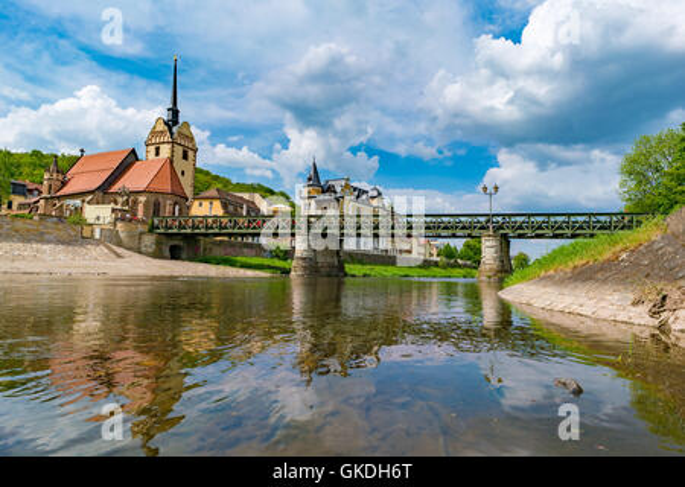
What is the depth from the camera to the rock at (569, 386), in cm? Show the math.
Opposite edges: (555, 378), (582, 393)
Physical size across the view ≈ 33.0 cm
Size in the image = √((582 − 555)² + (393 − 378)²) = 31 px
Focal length ≈ 370 px
Distance from the camera = focal length × physical size / size in the image = 370 × 33.0 / 31 = 393.9 cm
